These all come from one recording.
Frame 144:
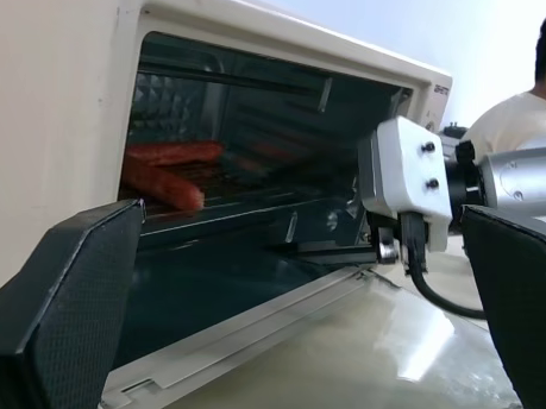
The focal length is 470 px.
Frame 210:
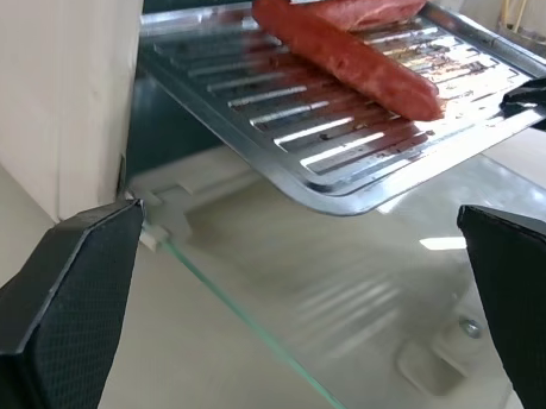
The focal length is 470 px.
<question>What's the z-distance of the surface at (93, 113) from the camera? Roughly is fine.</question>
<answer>~164 mm</answer>
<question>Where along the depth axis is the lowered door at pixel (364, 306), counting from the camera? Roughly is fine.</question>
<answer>~227 mm</answer>
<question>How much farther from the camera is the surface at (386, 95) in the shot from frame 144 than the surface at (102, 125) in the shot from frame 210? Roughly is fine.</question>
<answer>226 mm</answer>
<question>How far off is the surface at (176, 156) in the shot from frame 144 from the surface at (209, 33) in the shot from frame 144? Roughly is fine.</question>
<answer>~291 mm</answer>
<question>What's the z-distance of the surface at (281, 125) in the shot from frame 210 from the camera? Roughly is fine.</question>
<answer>~186 mm</answer>
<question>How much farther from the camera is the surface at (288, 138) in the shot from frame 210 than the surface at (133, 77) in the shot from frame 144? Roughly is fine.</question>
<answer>24 mm</answer>
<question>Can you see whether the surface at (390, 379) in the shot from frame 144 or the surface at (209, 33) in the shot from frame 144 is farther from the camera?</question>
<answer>the surface at (390, 379) in the shot from frame 144</answer>
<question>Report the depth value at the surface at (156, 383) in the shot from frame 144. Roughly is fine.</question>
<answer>~204 mm</answer>
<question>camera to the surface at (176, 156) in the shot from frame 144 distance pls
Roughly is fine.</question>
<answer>~449 mm</answer>
